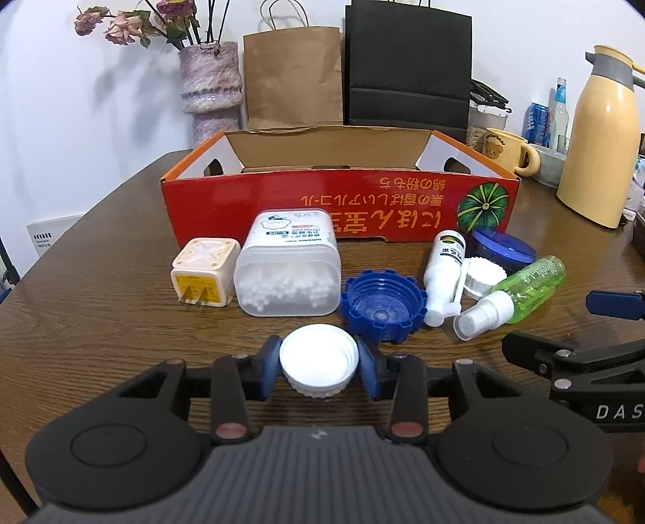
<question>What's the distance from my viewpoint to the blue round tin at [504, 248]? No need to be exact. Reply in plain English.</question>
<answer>The camera sees the blue round tin at [504, 248] at a depth of 22 cm.</answer>
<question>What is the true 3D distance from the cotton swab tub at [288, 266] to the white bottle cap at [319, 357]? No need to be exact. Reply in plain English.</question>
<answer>The direct distance between the cotton swab tub at [288, 266] and the white bottle cap at [319, 357] works out to 6 cm.</answer>
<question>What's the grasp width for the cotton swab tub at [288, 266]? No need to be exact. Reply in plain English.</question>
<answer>The width across the cotton swab tub at [288, 266] works out to 7 cm.</answer>
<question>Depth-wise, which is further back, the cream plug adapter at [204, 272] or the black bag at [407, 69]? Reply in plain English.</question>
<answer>For the cream plug adapter at [204, 272] versus the black bag at [407, 69], the deeper object is the black bag.</answer>
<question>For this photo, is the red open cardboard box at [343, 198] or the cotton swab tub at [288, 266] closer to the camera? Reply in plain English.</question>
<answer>Looking at the red open cardboard box at [343, 198] and the cotton swab tub at [288, 266], the camera sits closer to the cotton swab tub.</answer>
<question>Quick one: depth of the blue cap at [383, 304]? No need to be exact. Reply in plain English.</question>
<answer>The distance from the camera to the blue cap at [383, 304] is 19 cm.</answer>
